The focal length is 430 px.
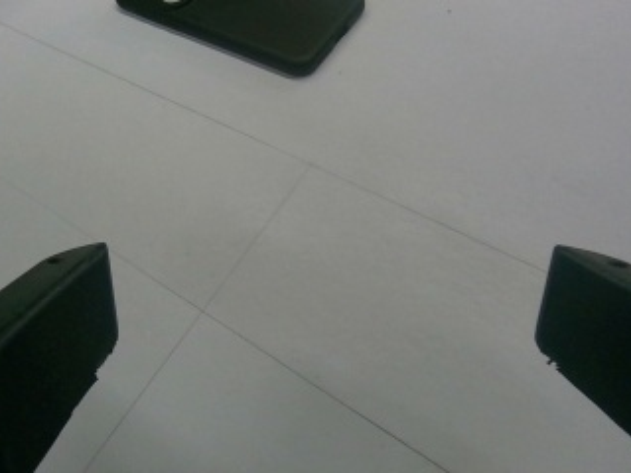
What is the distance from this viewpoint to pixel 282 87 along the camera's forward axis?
0.251 meters

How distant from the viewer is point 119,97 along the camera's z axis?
255 millimetres

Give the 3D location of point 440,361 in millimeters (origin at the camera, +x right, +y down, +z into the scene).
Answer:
(50, 51, 177)

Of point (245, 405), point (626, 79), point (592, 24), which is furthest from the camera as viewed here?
point (592, 24)

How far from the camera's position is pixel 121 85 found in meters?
0.260

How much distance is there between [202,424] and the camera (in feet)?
0.556

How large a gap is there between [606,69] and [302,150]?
0.172 metres

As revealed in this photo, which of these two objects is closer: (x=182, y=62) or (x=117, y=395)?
(x=117, y=395)

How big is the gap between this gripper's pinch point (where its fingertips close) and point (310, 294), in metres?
0.082

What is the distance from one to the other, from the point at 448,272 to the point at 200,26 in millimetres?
214

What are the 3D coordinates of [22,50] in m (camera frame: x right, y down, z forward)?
(-0.203, -0.130, 0.281)

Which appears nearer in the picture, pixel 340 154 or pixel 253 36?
pixel 340 154

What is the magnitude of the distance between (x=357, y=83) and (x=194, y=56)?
0.107m

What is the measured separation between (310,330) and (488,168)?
12.0cm

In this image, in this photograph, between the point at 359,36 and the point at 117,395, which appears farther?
the point at 359,36

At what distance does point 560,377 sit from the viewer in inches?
6.78

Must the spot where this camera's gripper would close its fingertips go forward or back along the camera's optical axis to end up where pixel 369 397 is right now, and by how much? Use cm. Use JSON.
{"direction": "forward", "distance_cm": 5.9}

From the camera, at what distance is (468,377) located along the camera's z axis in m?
0.174

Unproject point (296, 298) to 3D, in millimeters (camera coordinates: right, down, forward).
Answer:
(-9, 28, 192)

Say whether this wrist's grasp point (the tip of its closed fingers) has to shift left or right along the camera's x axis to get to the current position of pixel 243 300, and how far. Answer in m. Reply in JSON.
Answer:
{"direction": "left", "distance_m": 0.034}

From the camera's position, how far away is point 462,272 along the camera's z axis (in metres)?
0.194

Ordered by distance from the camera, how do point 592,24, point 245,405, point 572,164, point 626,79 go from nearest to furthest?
point 245,405 < point 572,164 < point 626,79 < point 592,24

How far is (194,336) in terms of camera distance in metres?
0.186

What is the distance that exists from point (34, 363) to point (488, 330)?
16.7 cm

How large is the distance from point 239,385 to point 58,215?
0.135 meters

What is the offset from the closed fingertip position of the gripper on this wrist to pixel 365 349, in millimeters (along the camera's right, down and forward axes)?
(20, 39, 68)

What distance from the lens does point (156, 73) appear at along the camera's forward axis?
0.263 metres
